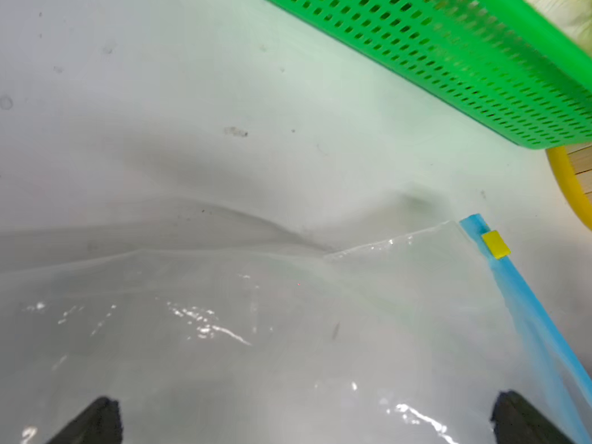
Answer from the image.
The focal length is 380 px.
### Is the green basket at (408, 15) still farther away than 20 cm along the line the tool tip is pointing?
No

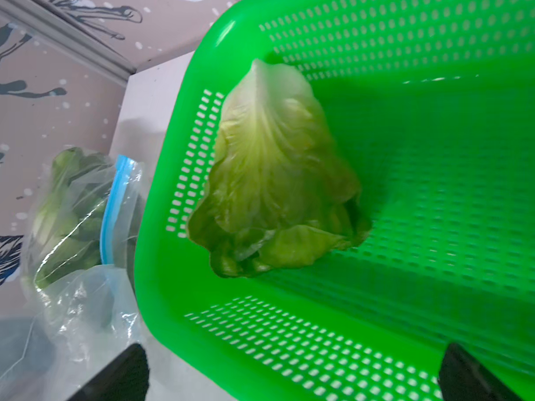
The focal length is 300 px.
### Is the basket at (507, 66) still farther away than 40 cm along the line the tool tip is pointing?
No

